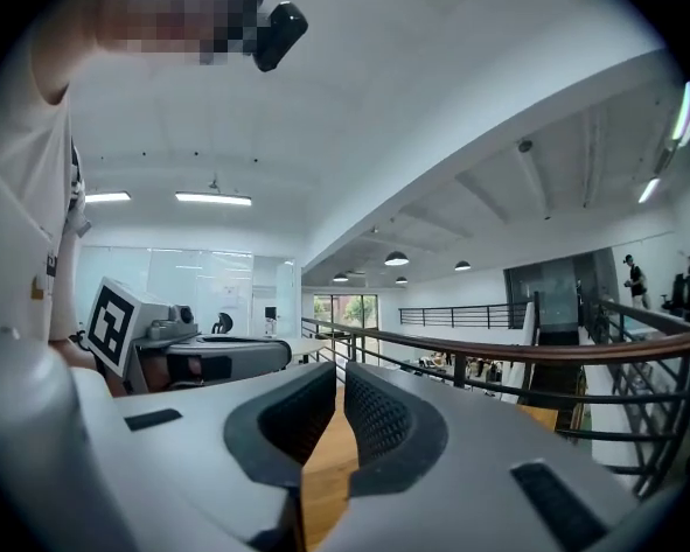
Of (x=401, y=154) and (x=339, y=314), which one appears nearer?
(x=401, y=154)

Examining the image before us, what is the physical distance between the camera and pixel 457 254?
6255 mm

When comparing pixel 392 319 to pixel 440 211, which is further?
pixel 392 319

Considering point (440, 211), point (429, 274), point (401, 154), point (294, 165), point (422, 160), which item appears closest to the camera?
point (422, 160)

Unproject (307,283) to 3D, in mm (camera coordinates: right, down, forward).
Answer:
(-1529, 284, 7085)

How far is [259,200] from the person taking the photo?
361.0 centimetres

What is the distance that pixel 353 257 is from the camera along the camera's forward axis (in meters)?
7.66

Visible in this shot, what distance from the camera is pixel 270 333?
18.762 ft

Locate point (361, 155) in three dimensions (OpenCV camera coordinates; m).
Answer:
(0.205, -1.497, 1.946)

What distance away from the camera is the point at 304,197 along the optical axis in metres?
3.67

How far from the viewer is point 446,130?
0.93m

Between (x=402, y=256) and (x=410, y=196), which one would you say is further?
(x=402, y=256)

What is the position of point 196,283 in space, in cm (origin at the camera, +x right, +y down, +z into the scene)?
(-302.8, 13.1, 296.4)

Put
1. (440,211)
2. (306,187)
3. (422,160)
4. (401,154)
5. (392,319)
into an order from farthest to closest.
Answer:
(392,319) > (440,211) > (306,187) > (401,154) > (422,160)

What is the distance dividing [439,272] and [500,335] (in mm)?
3355

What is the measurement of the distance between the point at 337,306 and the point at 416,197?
670.1cm

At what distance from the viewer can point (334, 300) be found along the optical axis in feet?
25.26

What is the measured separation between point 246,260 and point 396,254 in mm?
3238

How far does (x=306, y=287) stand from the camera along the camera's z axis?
6968 millimetres

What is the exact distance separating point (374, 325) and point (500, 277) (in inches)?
226.94

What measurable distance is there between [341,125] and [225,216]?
298.8 centimetres

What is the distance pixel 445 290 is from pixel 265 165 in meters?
7.48

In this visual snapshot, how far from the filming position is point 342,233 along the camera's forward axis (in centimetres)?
230.6
